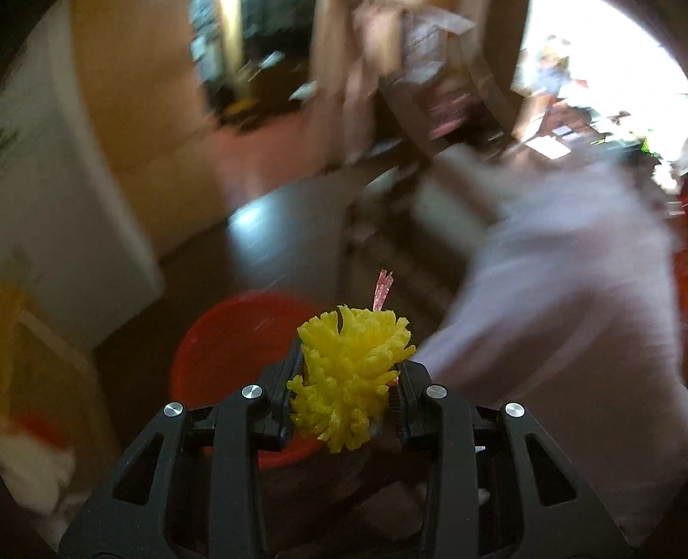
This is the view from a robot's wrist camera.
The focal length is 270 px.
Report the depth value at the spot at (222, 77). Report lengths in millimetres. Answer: ~2379mm.
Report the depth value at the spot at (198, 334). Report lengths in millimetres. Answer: ~291mm.
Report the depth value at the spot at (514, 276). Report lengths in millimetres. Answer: ~165mm.
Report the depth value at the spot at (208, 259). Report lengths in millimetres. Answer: ~1128mm.
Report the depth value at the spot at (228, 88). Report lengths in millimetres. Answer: ~2428mm.
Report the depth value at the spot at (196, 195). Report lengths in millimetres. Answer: ~1157mm.
